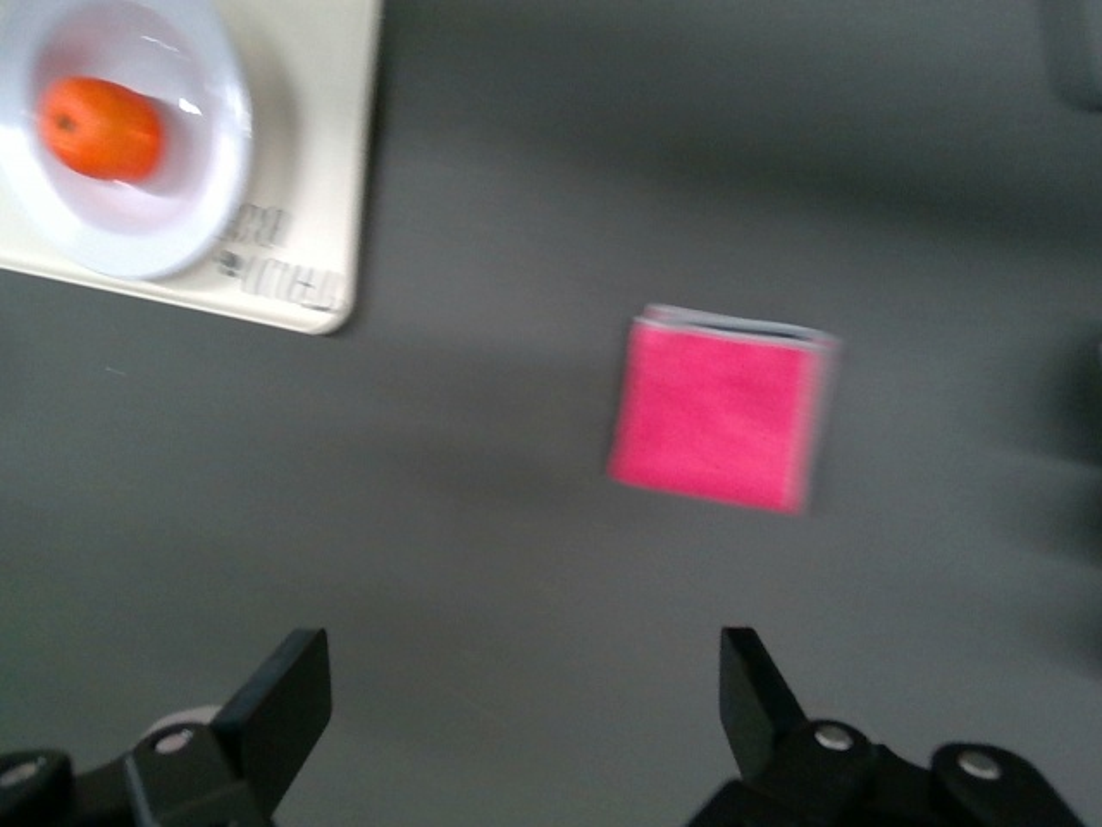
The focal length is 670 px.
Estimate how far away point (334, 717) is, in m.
0.58
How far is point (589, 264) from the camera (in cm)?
45.2
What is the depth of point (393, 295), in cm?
48.8
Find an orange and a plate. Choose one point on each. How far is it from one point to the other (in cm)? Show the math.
Orange: pixel (100, 128), depth ≈ 45.7 cm
Plate: pixel (166, 50), depth ≈ 49.0 cm
Offset across the image ≈ 7.7 cm
Depth offset = 49.0 − 45.7 = 3.3 cm
Straight-line distance = √(offset across the image² + depth offset²) = √(7.7² + 3.3²) = 8.4 cm
